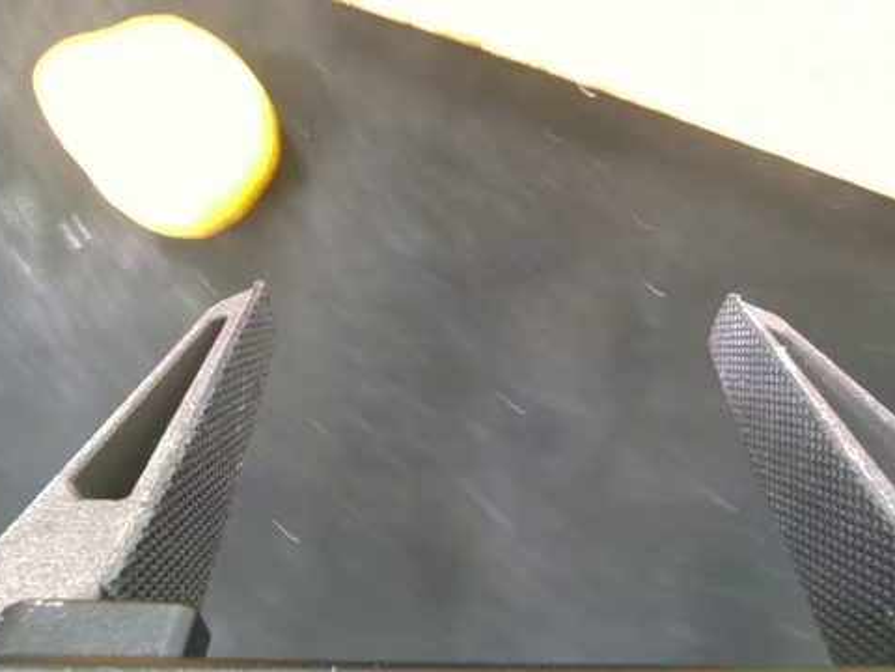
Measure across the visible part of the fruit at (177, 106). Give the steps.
Actual span ~ 7.3 cm
Opposite edges: (88, 179), (239, 57)
Span in the image = sqrt((239 - 88)**2 + (179 - 57)**2) = 194 px
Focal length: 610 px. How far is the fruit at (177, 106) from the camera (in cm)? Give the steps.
Depth = focal length * actual span / span in the image = 610 * 7.3 / 194 = 23.0 cm
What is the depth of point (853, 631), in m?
0.08
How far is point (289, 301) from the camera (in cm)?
25.3
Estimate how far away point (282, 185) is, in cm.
25.6
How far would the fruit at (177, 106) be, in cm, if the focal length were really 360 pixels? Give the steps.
Depth = focal length * actual span / span in the image = 360 * 7.3 / 194 = 13.5 cm
